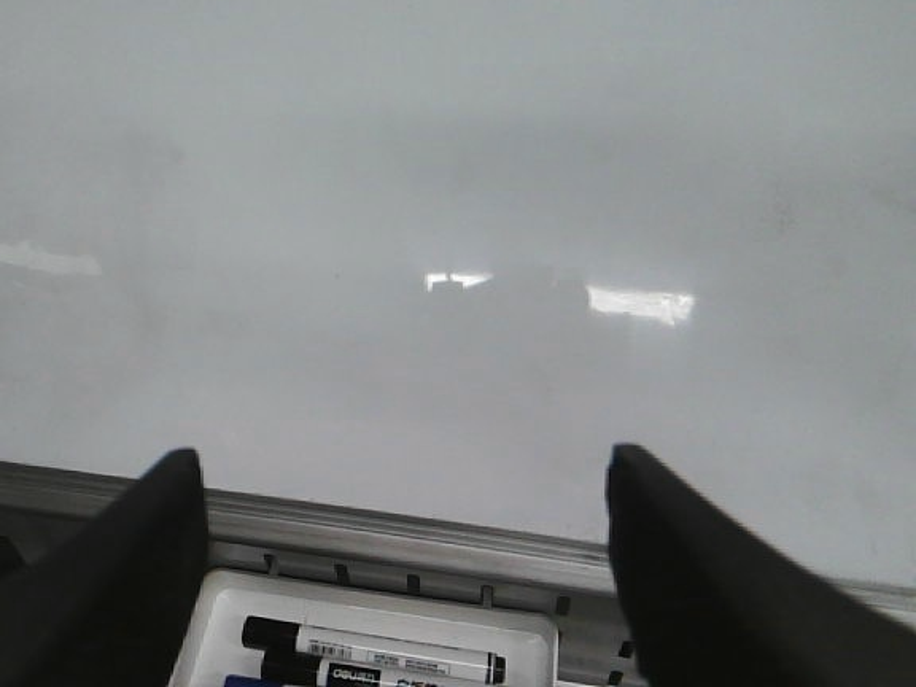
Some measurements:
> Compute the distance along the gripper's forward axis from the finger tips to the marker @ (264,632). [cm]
About 24.0 centimeters
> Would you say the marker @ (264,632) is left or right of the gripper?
Left
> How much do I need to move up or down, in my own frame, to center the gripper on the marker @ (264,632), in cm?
Down: 25.8 centimeters
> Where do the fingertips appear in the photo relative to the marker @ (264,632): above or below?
Above
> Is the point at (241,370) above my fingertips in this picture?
Yes
